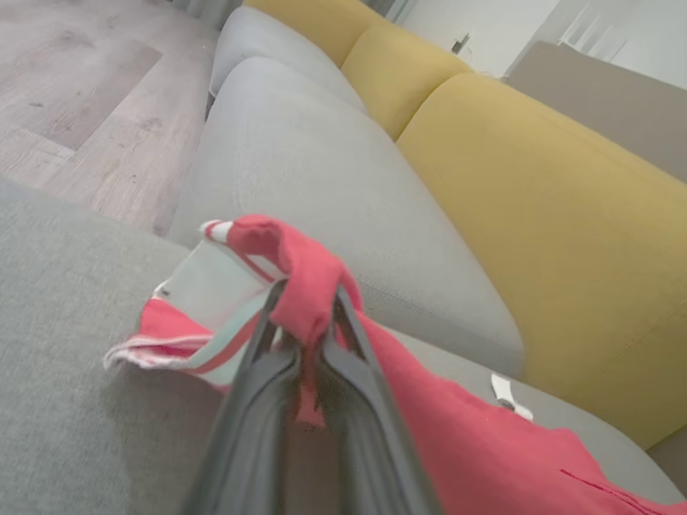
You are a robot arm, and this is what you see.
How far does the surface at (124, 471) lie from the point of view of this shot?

About 190 millimetres.

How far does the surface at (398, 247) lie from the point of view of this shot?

About 682 millimetres.

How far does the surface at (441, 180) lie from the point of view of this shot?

About 1278 millimetres.

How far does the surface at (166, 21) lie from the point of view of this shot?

About 2490 millimetres.

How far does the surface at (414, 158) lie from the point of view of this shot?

About 1463 millimetres.

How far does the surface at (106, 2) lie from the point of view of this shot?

About 2114 millimetres.

